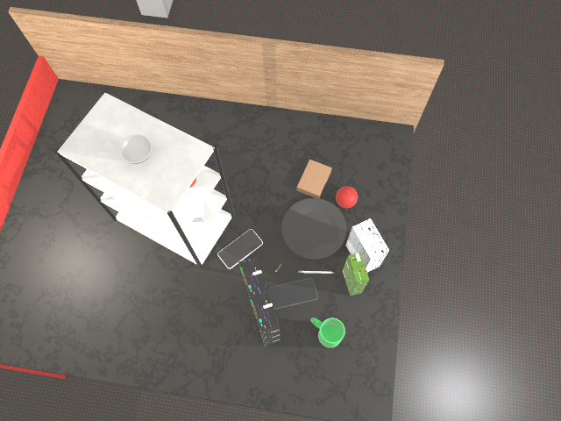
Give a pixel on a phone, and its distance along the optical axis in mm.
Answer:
[240, 248], 1693 mm

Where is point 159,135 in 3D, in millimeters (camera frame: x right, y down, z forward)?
(-309, -191, 1318)

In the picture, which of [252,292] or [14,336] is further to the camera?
[14,336]

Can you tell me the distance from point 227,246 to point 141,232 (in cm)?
29.1

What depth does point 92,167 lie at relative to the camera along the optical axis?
4.220ft

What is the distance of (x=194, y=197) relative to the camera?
142.3 cm

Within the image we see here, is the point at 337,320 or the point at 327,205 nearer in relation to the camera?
the point at 337,320

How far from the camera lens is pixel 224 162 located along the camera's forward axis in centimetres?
182.0

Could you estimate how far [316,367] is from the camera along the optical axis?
1558mm

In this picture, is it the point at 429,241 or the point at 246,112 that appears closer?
the point at 246,112

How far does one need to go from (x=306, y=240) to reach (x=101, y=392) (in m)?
1.335

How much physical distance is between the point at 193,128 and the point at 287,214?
48.1 centimetres

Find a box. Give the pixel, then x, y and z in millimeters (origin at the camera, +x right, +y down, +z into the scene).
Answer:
(355, 274), at (215, 183, 1488)

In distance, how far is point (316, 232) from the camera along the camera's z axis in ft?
5.624

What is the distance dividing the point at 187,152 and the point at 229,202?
0.347 metres

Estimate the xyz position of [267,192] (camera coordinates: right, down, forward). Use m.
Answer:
(-0.044, -0.062, 1.775)

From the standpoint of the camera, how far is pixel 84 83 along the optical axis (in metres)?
1.951

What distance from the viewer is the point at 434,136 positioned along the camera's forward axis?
9.304ft

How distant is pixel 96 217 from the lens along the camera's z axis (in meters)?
1.748
